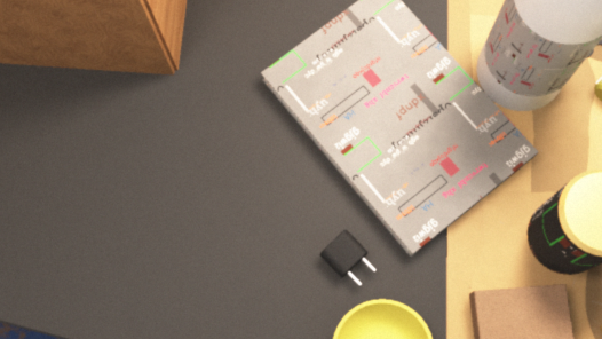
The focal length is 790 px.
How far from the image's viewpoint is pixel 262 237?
2.490 ft

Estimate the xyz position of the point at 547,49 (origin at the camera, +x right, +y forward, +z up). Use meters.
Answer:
(0.203, 0.655, 0.098)

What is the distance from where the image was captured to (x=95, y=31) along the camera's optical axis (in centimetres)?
72.2

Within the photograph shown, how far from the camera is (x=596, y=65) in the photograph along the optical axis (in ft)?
2.622

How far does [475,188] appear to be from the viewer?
74.8 cm

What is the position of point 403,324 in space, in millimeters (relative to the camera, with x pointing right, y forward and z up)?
(95, 723, -143)

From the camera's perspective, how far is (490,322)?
0.706m

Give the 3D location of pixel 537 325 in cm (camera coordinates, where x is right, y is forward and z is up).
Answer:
(21.3, 70.4, -14.1)

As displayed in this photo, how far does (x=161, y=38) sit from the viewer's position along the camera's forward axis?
73.7 cm

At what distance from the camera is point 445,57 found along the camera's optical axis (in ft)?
2.576

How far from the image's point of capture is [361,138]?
0.764 m

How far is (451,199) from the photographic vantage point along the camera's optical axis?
745mm
